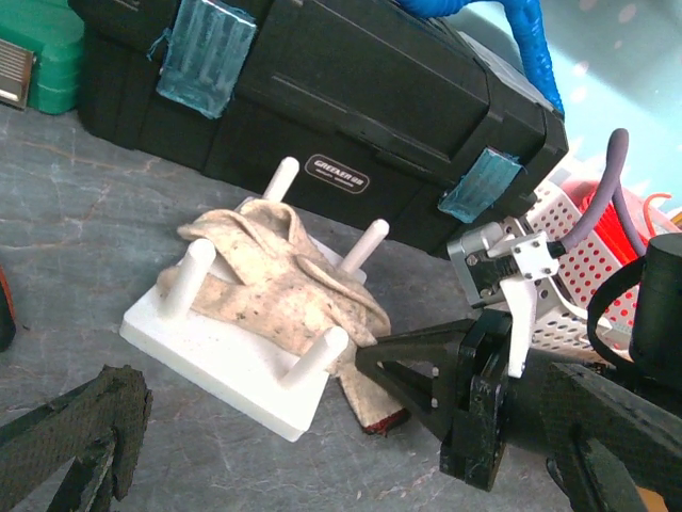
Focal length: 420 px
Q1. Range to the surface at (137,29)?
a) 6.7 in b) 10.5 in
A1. b) 10.5 in

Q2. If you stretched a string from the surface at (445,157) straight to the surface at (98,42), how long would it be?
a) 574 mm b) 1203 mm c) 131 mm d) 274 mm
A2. d) 274 mm

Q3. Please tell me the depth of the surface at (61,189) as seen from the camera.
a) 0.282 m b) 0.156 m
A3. a) 0.282 m

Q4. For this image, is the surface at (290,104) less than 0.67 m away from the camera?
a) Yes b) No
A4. a) Yes

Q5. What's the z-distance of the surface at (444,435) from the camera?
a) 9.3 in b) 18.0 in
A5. a) 9.3 in

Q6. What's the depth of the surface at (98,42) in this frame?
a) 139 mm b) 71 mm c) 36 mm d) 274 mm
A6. d) 274 mm

